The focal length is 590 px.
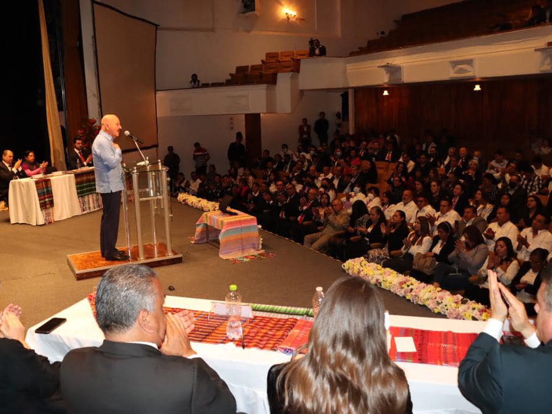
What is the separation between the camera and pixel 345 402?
1696mm

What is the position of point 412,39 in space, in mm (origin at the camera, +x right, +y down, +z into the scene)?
(2833, -3489, 12400)

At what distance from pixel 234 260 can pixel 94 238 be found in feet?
7.66

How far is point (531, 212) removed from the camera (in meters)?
6.82

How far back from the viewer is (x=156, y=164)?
19.8ft

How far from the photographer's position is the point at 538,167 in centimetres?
862

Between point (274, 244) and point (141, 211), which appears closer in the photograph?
point (274, 244)

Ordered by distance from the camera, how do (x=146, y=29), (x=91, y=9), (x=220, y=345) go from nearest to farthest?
(x=220, y=345) < (x=91, y=9) < (x=146, y=29)

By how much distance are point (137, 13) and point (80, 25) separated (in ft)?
9.60

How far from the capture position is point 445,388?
8.64ft

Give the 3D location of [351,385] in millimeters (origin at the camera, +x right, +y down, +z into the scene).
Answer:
(217, 510, 1704)

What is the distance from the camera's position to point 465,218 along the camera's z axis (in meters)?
6.82

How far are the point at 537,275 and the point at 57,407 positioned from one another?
3.87 meters

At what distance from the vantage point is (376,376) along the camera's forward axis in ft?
5.63

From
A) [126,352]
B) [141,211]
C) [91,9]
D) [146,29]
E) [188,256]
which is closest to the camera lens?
[126,352]

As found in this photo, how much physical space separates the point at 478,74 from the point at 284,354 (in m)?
7.67

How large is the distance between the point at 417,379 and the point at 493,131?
998 cm

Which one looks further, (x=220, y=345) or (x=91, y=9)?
(x=91, y=9)

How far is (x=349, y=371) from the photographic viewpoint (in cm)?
171

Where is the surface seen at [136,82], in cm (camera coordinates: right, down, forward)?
(-308, -276, 1308)

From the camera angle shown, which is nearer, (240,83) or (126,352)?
(126,352)

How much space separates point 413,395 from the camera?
268 centimetres

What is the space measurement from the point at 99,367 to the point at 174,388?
0.83ft
